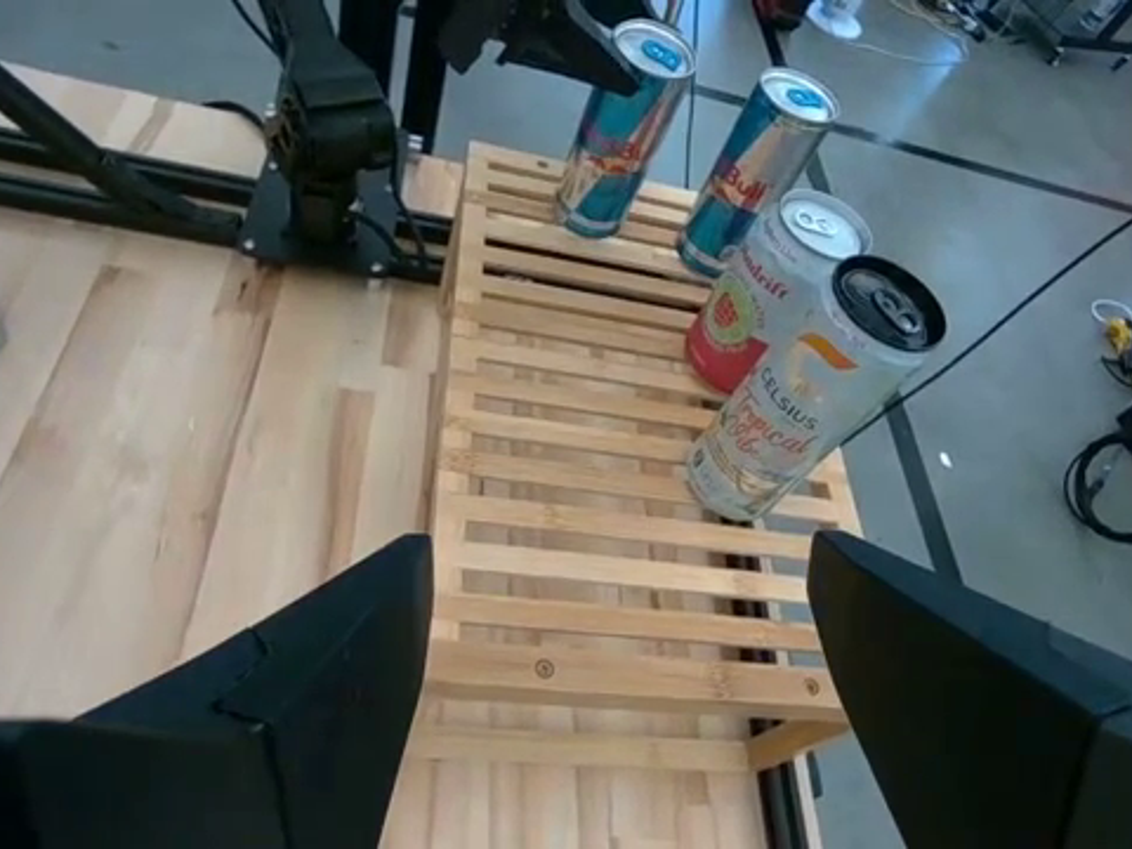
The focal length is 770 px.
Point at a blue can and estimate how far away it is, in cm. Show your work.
Position in the image: (623, 121)
Opposite edges: (583, 115), (658, 142)
Apparent span = sqrt((658 - 583)^2 + (142 - 115)^2) = 80 px
Real span: about 4.8 cm
Distance from the camera = focal length * real span / apparent span = 770 * 4.8 / 80 = 46.2 cm
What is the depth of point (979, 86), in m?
3.43
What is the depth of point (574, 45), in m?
0.41
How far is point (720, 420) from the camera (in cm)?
40.5
